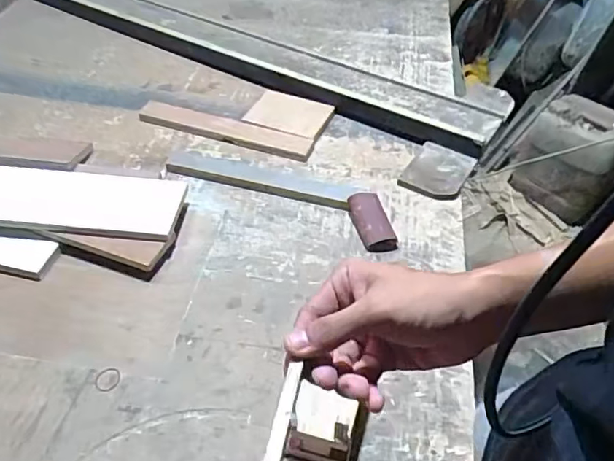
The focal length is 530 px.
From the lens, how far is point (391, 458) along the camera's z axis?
0.635m

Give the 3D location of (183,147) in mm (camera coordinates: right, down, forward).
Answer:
(-246, -165, 1051)

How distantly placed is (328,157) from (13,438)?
2.241 feet

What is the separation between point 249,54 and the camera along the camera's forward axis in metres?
1.208

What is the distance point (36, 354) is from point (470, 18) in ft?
6.172

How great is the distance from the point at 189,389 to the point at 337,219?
38.7cm

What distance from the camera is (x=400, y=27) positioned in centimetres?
142.2

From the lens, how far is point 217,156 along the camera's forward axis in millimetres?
1031

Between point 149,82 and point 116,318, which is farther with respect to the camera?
point 149,82

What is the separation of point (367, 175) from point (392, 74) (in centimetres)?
36.2

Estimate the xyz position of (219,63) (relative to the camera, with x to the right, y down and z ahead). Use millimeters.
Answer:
(-204, -389, 1227)

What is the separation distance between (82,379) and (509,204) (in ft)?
5.272

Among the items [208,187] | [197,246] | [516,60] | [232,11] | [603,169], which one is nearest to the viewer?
[197,246]

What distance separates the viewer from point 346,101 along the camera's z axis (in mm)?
1111

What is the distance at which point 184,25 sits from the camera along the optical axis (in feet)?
4.352

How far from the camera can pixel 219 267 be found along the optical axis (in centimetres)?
84.2

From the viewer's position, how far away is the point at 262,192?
37.94 inches

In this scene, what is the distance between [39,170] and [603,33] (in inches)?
67.83

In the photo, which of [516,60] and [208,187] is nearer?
[208,187]

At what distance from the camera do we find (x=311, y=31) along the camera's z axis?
136.3 centimetres

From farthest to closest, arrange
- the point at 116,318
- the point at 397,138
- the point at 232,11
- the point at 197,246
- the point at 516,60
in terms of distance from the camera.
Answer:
the point at 516,60, the point at 232,11, the point at 397,138, the point at 197,246, the point at 116,318

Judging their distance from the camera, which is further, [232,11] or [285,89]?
[232,11]

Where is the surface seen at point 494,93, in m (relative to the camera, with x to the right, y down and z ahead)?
(0.423, -0.309, 1.188)
